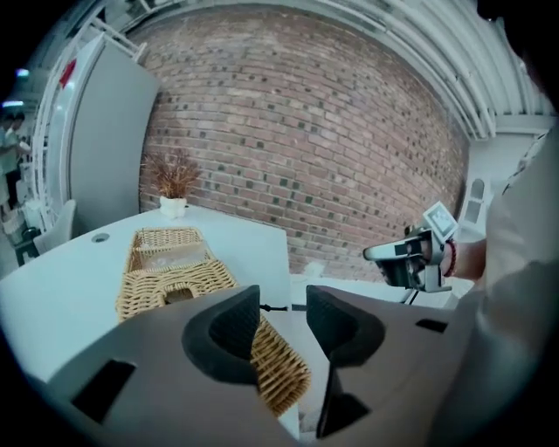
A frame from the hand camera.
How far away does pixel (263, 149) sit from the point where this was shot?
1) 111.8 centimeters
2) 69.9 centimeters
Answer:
2) 69.9 centimeters
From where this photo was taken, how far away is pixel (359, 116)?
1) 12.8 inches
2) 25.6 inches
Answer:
2) 25.6 inches
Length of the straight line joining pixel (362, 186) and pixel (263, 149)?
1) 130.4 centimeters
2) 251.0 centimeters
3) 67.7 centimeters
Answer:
3) 67.7 centimeters
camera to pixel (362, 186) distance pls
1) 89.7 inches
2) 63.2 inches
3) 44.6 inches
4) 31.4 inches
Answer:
4) 31.4 inches
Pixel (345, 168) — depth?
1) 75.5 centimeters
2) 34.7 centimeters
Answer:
1) 75.5 centimeters
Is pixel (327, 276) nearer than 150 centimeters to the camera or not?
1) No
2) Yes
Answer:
2) Yes
